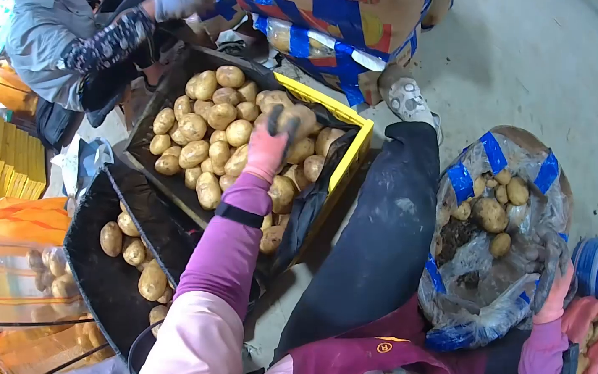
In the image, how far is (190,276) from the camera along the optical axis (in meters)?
0.331

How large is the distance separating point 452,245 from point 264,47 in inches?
34.12

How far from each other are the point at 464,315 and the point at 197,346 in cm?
47.1

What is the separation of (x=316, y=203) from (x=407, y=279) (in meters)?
0.233

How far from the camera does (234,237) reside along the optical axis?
373 millimetres

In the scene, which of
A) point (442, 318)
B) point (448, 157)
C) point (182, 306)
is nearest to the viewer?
point (182, 306)

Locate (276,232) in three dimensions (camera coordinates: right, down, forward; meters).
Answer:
(-0.051, 0.103, 0.582)

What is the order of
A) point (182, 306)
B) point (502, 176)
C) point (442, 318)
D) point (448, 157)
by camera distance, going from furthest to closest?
1. point (448, 157)
2. point (502, 176)
3. point (442, 318)
4. point (182, 306)

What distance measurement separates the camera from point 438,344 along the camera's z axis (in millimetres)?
369

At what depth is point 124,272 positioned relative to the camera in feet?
2.097

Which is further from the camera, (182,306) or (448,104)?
(448,104)

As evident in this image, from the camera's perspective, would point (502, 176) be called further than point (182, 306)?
Yes

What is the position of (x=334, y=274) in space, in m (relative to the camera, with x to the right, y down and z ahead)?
(0.053, 0.127, 0.363)

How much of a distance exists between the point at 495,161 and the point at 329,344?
47.4 cm

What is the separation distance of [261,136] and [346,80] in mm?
311

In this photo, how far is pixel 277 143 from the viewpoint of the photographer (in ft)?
1.463

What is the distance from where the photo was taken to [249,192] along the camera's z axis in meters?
0.409

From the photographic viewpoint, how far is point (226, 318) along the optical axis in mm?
279

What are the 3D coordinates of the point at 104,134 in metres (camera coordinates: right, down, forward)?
(-0.923, -0.270, 0.968)

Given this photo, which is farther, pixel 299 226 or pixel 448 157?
pixel 448 157

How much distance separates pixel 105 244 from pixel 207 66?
0.634m

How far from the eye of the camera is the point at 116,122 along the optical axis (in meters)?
0.967

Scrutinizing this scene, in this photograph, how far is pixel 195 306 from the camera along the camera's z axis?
0.266m
